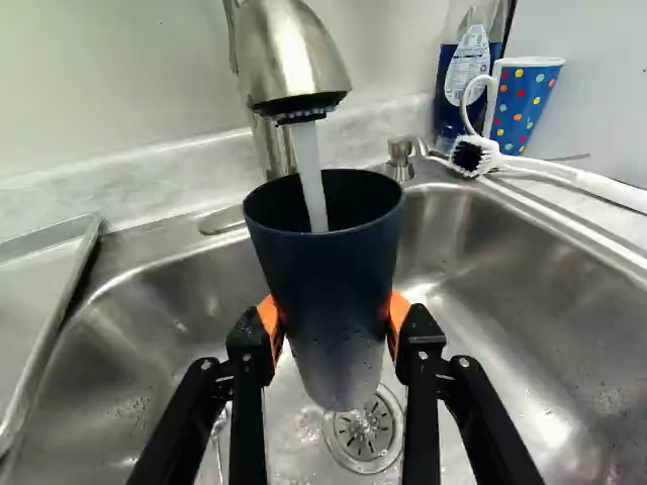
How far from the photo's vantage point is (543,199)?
0.32 metres

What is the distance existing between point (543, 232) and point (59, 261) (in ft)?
2.03

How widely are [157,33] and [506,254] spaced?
0.53 metres

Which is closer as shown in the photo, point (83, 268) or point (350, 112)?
point (83, 268)

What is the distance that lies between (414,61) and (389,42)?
57mm

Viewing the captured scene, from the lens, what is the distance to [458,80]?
0.39 metres

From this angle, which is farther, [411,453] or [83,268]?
[83,268]

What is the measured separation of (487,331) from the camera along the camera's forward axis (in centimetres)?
38.2

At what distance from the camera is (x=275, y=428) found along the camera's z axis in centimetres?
30.9

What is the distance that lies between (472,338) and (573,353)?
120 mm

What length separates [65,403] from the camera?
22.1 cm

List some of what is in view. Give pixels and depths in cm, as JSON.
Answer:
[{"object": "brushed-metal faucet", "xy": [288, 61], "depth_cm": 9.7}]

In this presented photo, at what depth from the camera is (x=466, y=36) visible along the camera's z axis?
0.35 metres

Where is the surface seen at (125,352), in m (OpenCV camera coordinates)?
(-0.247, 0.119, 0.286)

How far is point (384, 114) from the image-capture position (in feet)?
1.41

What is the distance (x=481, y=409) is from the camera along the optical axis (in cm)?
9.7

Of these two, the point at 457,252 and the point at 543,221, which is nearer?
the point at 543,221

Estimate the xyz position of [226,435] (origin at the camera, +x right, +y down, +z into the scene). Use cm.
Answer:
(-14.1, 24.5, 32.2)
